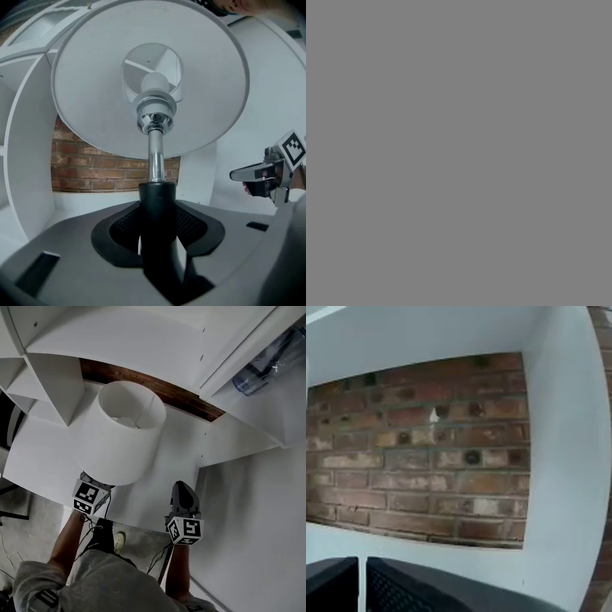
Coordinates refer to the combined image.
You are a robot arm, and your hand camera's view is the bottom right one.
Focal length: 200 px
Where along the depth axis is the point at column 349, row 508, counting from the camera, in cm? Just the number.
53

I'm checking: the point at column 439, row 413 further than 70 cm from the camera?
No

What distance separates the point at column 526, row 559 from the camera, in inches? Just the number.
17

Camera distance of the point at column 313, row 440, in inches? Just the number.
20

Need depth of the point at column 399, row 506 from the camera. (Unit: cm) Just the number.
52

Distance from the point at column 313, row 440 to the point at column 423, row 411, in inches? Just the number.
14

